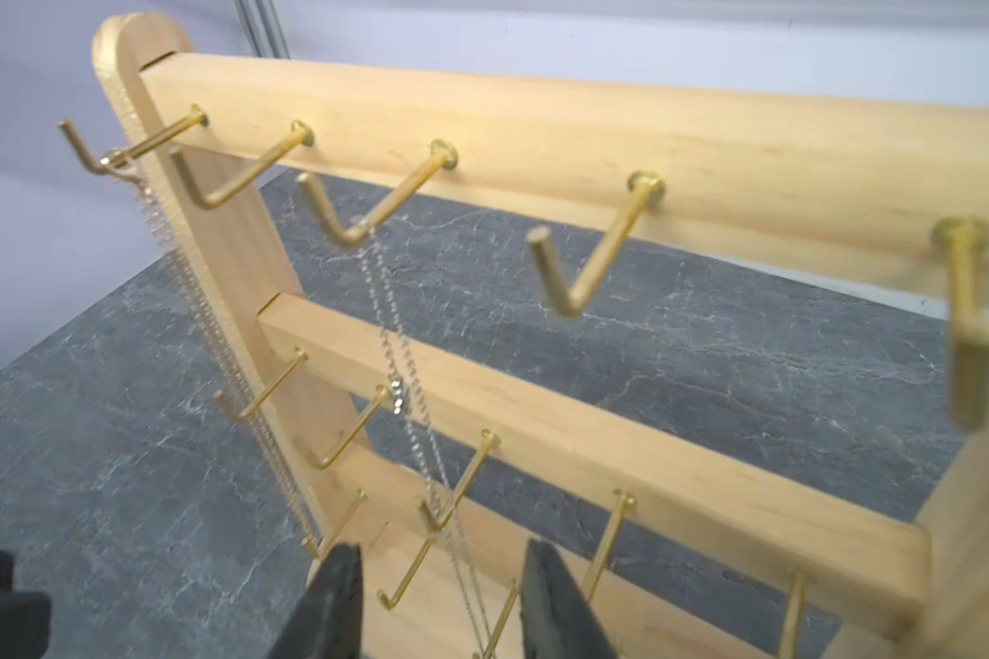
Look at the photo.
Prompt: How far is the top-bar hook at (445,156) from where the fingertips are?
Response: 7.1 centimetres

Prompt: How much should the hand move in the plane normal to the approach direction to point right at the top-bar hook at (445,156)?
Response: 0.1 centimetres to the right, 5.3 centimetres up

